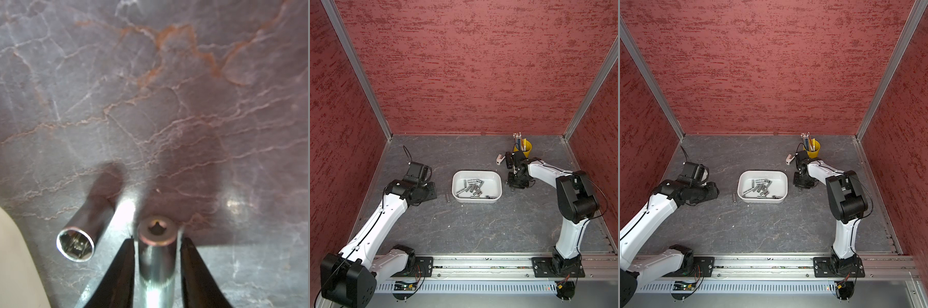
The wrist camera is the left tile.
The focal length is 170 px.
Question: How far would the fingers have to move in a straight line to touch the held-position socket at pixel (x=157, y=267)? Answer in a sentence.
Answer: Measured from the fingertips, the held-position socket at pixel (x=157, y=267) is 1.3cm away.

